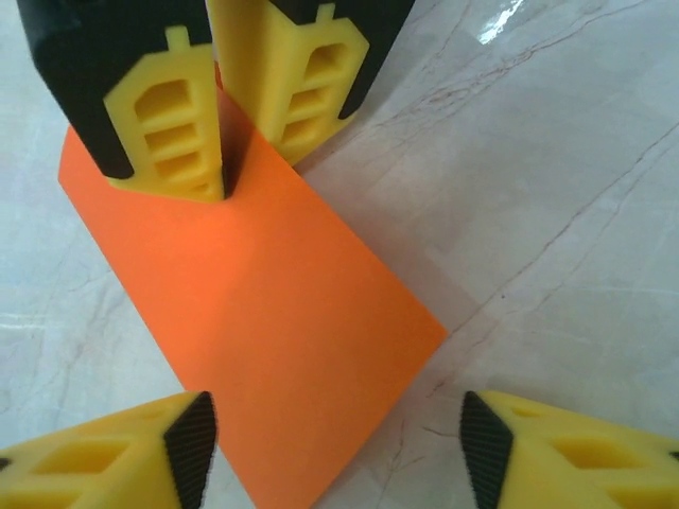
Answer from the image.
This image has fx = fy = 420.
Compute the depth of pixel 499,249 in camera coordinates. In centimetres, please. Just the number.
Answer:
10.8
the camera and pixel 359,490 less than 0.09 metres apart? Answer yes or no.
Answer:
No.
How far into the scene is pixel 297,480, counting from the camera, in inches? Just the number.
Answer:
4.7
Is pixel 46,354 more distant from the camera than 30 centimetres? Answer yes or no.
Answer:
No.
